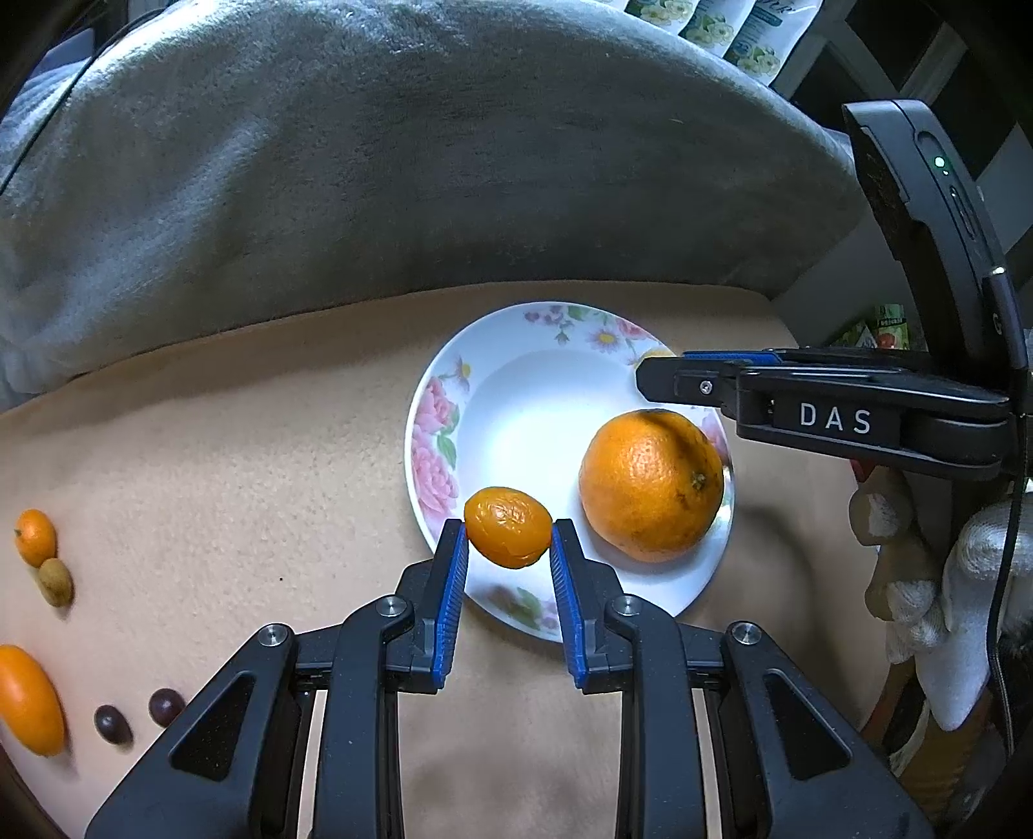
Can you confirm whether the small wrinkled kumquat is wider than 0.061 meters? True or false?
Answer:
False
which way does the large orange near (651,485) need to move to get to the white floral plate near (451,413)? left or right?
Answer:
left
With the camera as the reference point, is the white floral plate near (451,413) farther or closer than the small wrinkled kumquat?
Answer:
farther
